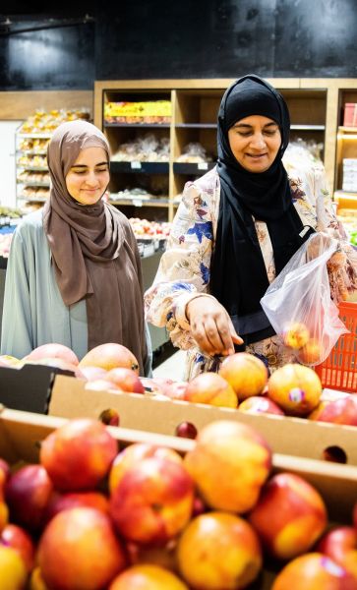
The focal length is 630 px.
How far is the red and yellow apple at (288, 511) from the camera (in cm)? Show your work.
Edge pixels: (313, 486), (266, 548)
True size ≈ 9.9 cm
Size in pixels = √((313 − 266)² + (548 − 486)²) = 78 px
Depth = focal length × true size ÷ size in pixels = 630 × 9.9 ÷ 78 = 80.0 cm
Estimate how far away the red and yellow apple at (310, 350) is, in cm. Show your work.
Edge pixels: (310, 338), (310, 366)
True size ≈ 8.1 cm
Size in pixels = 366 − 338 = 28 px
Depth = focal length × true size ÷ size in pixels = 630 × 8.1 ÷ 28 = 182.2 cm
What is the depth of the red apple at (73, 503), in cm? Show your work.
Edge pixels: (48, 507), (108, 501)
True size ≈ 8.2 cm
Size in pixels = √((108 − 48)² + (507 − 501)²) = 60 px
Depth = focal length × true size ÷ size in pixels = 630 × 8.2 ÷ 60 = 86.1 cm
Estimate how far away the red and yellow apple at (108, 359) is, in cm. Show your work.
Edge pixels: (79, 362), (138, 365)
True size ≈ 14.0 cm
Size in pixels = √((138 − 79)² + (365 − 362)²) = 59 px
Depth = focal length × true size ÷ size in pixels = 630 × 14.0 ÷ 59 = 149.5 cm
